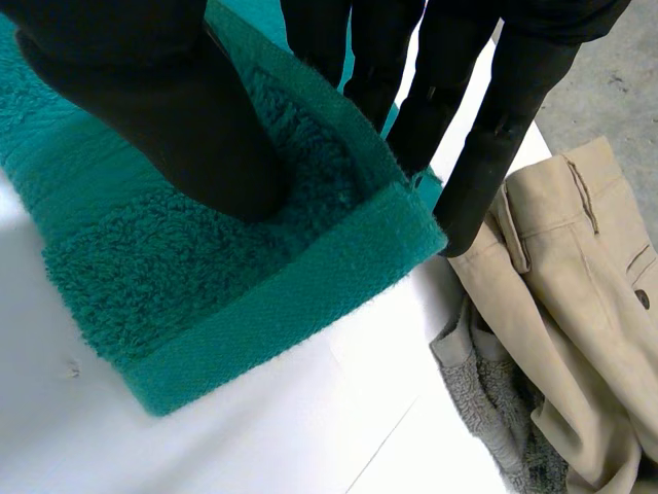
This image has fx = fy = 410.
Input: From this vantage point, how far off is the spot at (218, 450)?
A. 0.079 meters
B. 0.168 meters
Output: B. 0.168 meters
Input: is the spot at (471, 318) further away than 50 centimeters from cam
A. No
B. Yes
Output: A. No
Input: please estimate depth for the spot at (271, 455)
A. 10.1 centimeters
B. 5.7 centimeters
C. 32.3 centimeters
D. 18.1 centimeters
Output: D. 18.1 centimeters
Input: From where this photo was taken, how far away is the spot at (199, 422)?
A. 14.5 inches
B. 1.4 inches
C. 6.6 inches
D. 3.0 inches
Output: C. 6.6 inches
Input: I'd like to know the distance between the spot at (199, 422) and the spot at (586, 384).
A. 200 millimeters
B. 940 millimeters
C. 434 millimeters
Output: A. 200 millimeters
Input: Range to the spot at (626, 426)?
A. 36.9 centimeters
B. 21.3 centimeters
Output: B. 21.3 centimeters
